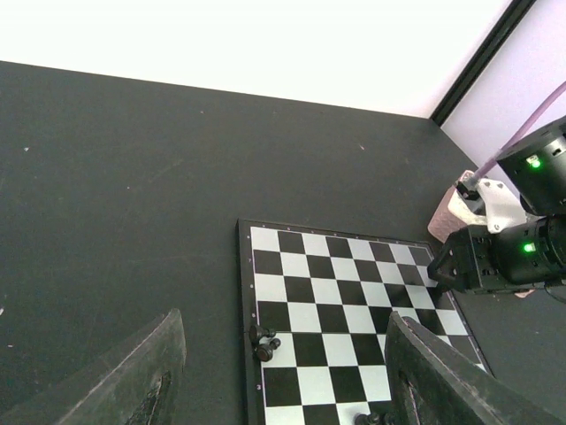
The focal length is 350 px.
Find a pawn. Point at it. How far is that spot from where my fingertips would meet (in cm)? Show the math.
Where the fingertips would meet: pixel (286, 334), depth: about 9.6 cm
Pawn: pixel (263, 351), depth: about 29.6 cm
Ahead = object depth - fingertip depth = 29.6 - 9.6 = 20.0 cm
Right of the fingertips: about -1.8 cm
Down from the fingertips: about 8.4 cm
Total distance = sqrt(ahead^2 + right^2 + down^2) = sqrt(20.0^2 + (-1.8)^2 + 8.4^2) = 21.8 cm
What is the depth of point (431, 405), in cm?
6.8
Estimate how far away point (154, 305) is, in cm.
31.8
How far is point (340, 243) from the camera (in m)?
0.431
